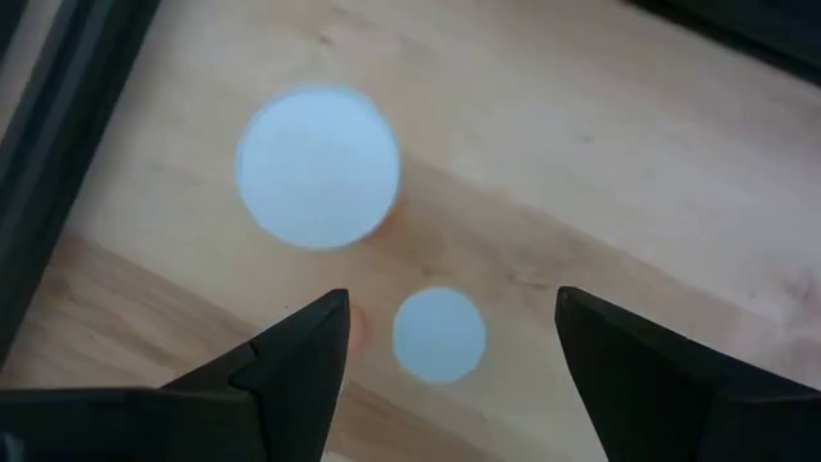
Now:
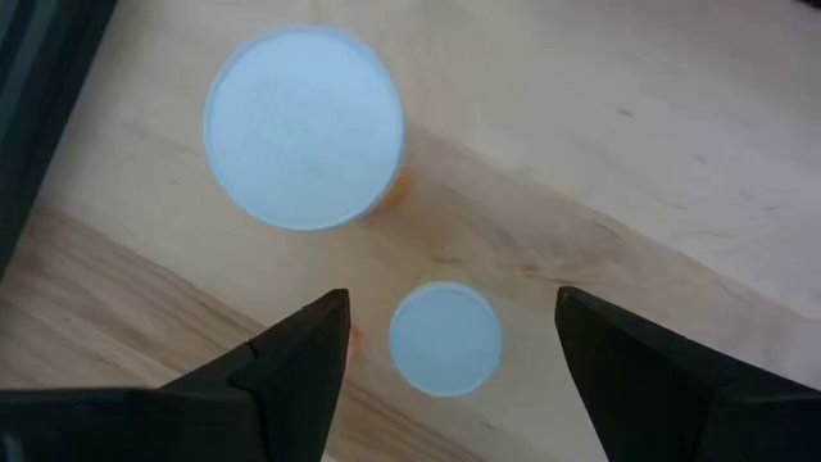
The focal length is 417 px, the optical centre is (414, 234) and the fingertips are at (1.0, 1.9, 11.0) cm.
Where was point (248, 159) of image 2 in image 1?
[274, 193]
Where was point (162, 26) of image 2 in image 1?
[179, 74]
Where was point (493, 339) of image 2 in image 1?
[478, 336]
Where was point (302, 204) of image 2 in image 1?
[320, 228]
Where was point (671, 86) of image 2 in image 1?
[619, 115]
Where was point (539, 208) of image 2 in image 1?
[514, 222]
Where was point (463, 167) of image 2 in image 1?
[447, 189]
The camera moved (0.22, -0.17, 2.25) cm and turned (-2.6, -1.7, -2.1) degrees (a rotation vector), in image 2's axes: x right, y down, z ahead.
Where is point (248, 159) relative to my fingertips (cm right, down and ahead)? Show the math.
Same point in image 1: (274, 193)
Lens distortion: small
Without the rotation = (274, 193) rotated by (2.6, 1.7, 2.1) degrees = (289, 169)
Parallax in x = 289 - 248 = 41 px
Pixels from centre = 289 - 414 = -125 px
Depth = (focal length * move right - pixels from centre * move ahead) / parallax = (417 * 0.22 - (-125) * 2.25) / 41 = (91.74 - (-281.25)) / 41 = 372.99 / 41 = 9.1 cm
Right of the camera = (x - centre x) * depth / focal length = (248 - 414) * 9.1 / 417 = -3.6 cm
Down from the camera = (y - centre y) * depth / focal length = (159 - 234) * 9.1 / 417 = -1.6 cm
Offset = (right, down, depth) - fingertips = (-3.6, -1.6, 9.1) - (1.0, 1.9, 11.0) = (-4.6, -3.5, -1.9) cm
If I closed now, would that point be between the fingertips? no
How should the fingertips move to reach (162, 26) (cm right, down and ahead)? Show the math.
Same point in image 1: (179, 74)
Lens distortion: small
Without the rotation = (179, 74) rotated by (2.6, 1.7, 2.1) degrees = (197, 46)
Parallax in x = 197 - 162 = 35 px
Pixels from centre = 197 - 414 = -217 px
Depth = (focal length * move right - pixels from centre * move ahead) / parallax = (417 * 0.22 - (-217) * 2.25) / 35 = (91.74 - (-488.25)) / 35 = 579.99 / 35 = 16.6 cm
Right of the camera: about -10.2 cm
Down from the camera: about -8.4 cm
Offset = (right, down, depth) - fingertips = (-10.2, -8.4, 16.6) - (1.0, 1.9, 11.0) = (-11.2, -10.3, 5.6) cm
If I closed now, would that point be between the fingertips? no
